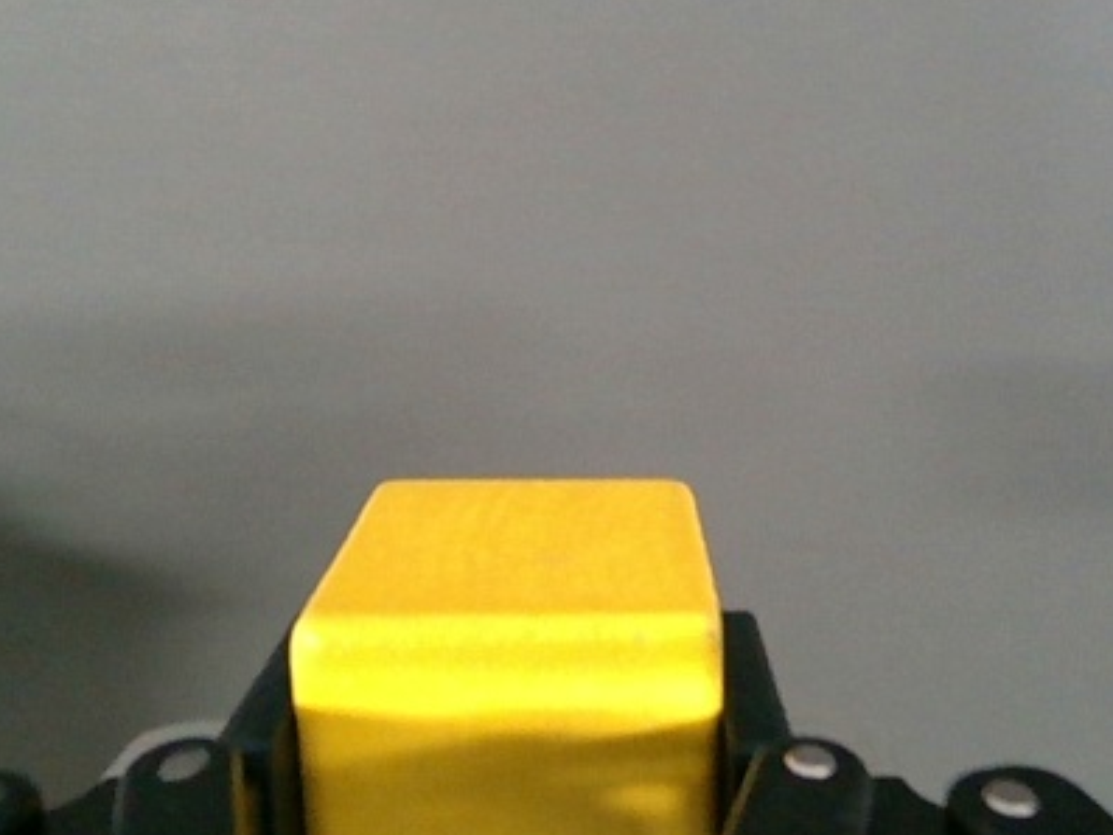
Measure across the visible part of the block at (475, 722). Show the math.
Physical size ≈ 5.0 cm
Edges: (298, 722), (719, 722)
Apparent size = 719 - 298 = 421 px
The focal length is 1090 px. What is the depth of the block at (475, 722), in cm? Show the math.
Depth = focal length × physical size / apparent size = 1090 × 5.0 / 421 = 12.9 cm
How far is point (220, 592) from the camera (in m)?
0.473
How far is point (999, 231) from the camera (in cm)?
41.4
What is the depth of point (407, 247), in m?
0.432
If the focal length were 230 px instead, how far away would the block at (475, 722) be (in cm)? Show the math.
Depth = focal length × physical size / apparent size = 230 × 5.0 / 421 = 2.7 cm
